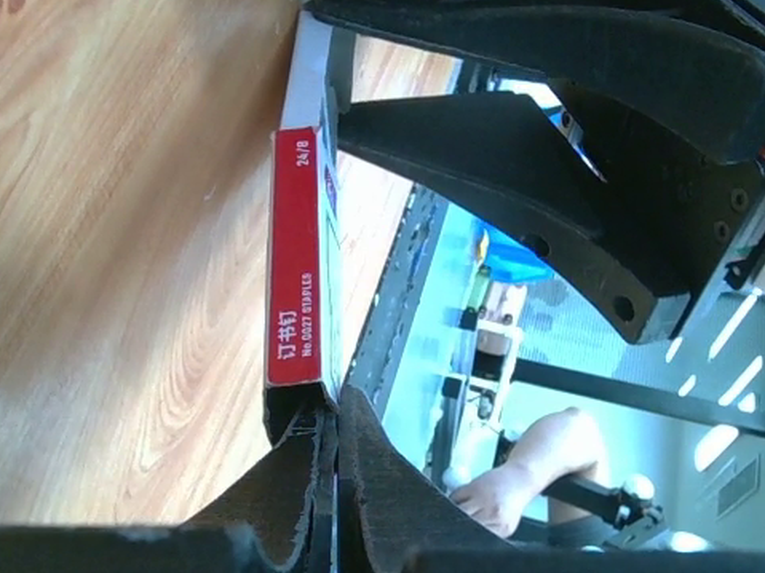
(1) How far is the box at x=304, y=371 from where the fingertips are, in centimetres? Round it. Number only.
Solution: 3
